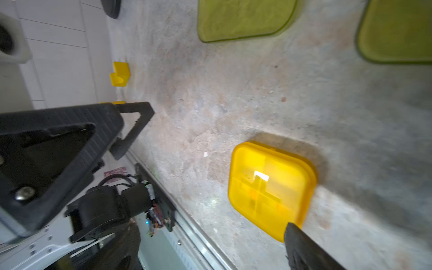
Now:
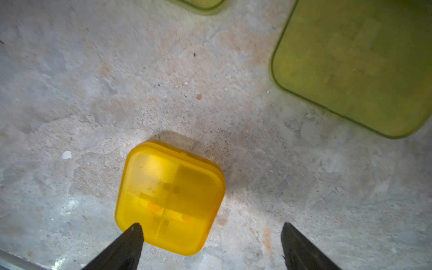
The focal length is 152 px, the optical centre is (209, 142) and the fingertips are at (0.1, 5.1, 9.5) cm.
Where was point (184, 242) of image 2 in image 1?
[275, 226]
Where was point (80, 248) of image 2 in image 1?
[213, 216]
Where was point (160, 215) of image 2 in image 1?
[255, 198]
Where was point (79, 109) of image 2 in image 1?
[210, 126]
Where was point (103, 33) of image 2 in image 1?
[219, 77]
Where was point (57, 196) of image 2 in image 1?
[202, 180]
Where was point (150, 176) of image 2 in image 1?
[247, 166]
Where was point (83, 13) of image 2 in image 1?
[210, 71]
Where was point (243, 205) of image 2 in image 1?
[351, 209]
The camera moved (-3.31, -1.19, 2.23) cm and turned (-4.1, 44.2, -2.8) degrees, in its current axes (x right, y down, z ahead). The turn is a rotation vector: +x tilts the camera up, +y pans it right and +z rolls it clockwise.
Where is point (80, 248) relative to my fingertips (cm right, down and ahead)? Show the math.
Same point in image 1: (213, 216)
Lens distortion: small
Without the rotation = (213, 216) rotated by (4.1, -44.2, 2.8) degrees = (66, 223)
Shift in y = 223 − 248 = -25 px
Pixels from centre = 223 − 142 = 81 px
Depth = (focal length × move down − pixels from centre × move ahead) ÷ shift = (152 × (-1.19) − 81 × 2.23) ÷ (-25) = (-180.88 − 180.63) ÷ (-25) = -361.51 ÷ (-25) = 14.5 cm
Right of the camera ≈ -12.3 cm
Down from the camera ≈ 9.4 cm
From the fingertips = (right, down, depth) − fingertips = (-12.3, 9.4, 14.5) − (0.1, 5.1, 9.5) = (-12.4, 4.3, 5.0) cm
Between the fingers? no
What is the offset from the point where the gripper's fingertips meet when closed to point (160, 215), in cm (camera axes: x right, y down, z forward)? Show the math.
Same point in image 1: (255, 198)
Lens distortion: small
Without the rotation = (255, 198) rotated by (4.1, -44.2, 2.8) degrees = (128, 189)
Shift in x = 128 − 160 = -32 px
Pixels from centre = 128 − 209 = -81 px
Depth = (focal length × move right − pixels from centre × move ahead) ÷ shift = (152 × (-3.31) − (-81) × 2.23) ÷ (-32) = (-503.12 − (-180.63)) ÷ (-32) = -322.49 ÷ (-32) = 10.1 cm
Right of the camera ≈ -3.2 cm
Down from the camera ≈ 4.5 cm
From the fingertips = (right, down, depth) − fingertips = (-3.2, 4.5, 10.1) − (0.1, 5.1, 9.5) = (-3.3, -0.6, 0.6) cm
Between the fingers? maybe
